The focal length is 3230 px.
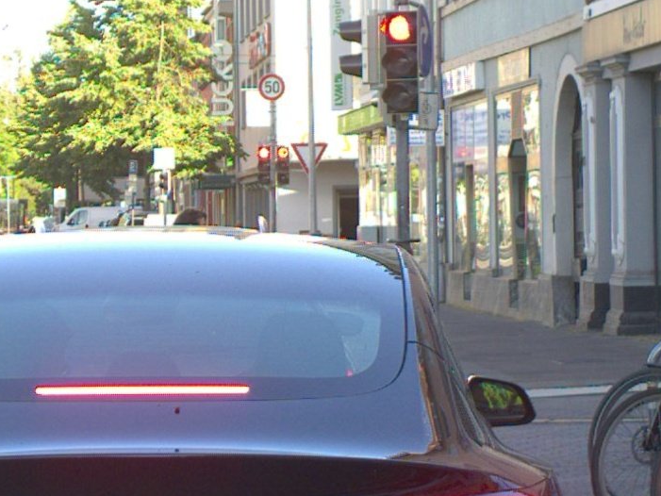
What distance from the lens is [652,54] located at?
37369 millimetres

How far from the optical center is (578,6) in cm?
4335

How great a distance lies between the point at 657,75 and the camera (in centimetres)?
3749

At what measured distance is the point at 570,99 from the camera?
145ft

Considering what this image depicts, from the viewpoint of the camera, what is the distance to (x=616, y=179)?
3949 cm

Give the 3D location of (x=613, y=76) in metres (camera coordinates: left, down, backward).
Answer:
(-3.53, -2.12, -40.74)

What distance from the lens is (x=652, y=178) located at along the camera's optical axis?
123 feet

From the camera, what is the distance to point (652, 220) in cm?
3762

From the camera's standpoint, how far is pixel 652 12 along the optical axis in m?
37.2

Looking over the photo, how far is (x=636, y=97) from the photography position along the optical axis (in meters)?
39.3
